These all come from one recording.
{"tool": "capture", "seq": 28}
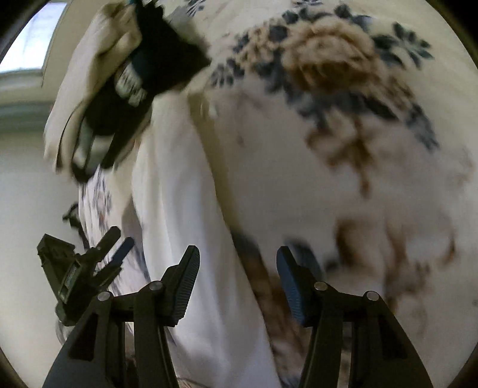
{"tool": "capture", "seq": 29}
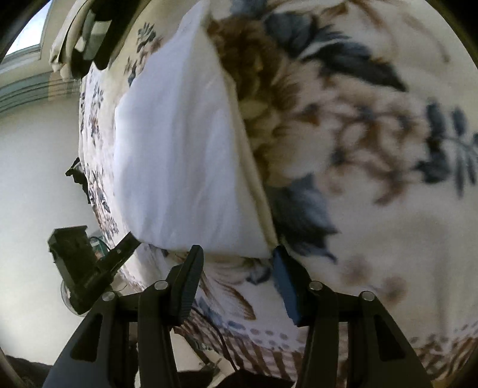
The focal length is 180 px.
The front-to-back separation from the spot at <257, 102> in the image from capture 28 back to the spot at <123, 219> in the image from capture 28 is 17 cm.
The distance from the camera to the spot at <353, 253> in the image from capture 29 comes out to 10 cm.
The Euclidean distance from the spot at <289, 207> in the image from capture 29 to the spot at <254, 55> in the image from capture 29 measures 12 cm.
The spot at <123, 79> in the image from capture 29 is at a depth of 23 cm.
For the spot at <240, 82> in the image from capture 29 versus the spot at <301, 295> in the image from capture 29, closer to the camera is the spot at <301, 295> in the image from capture 29.
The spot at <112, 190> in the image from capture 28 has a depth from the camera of 38 cm.
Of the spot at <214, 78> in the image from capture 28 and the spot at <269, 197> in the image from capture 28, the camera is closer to the spot at <269, 197> in the image from capture 28.
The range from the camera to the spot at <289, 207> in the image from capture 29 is 12 cm.
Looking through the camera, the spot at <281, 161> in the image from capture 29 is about 12 cm away.
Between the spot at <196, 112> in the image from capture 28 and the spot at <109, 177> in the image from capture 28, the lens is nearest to the spot at <196, 112> in the image from capture 28.
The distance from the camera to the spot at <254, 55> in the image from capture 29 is 10 cm.
